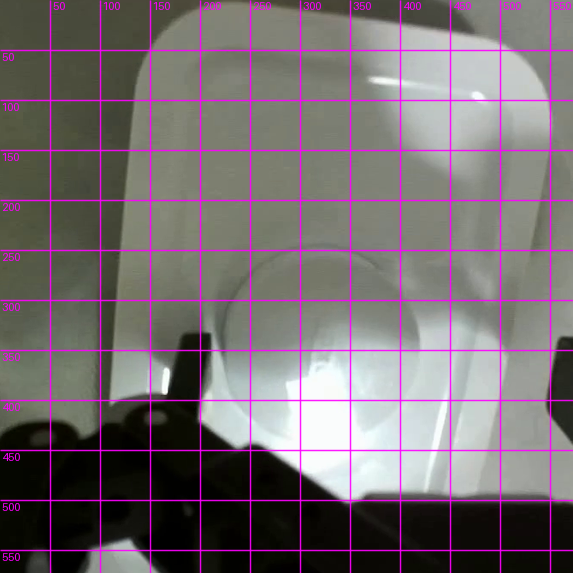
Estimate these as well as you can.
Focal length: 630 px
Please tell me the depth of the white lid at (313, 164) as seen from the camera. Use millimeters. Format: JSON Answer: {"result_mm": 183}
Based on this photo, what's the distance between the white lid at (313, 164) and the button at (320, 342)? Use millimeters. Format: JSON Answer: {"result_mm": 52}
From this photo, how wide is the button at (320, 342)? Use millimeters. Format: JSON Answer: {"result_mm": 58}
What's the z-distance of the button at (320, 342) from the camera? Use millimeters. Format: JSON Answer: {"result_mm": 187}
